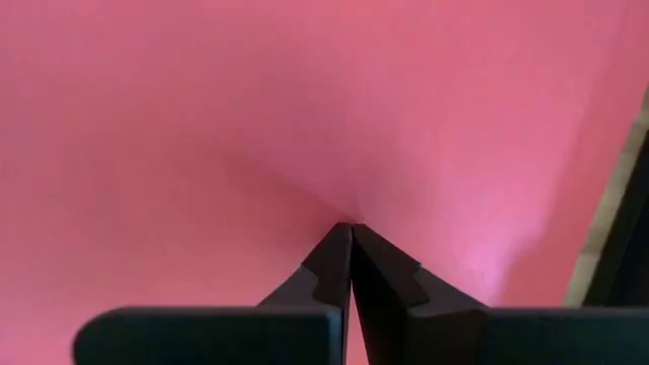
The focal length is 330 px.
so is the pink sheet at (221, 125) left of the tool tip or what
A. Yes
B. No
A. Yes
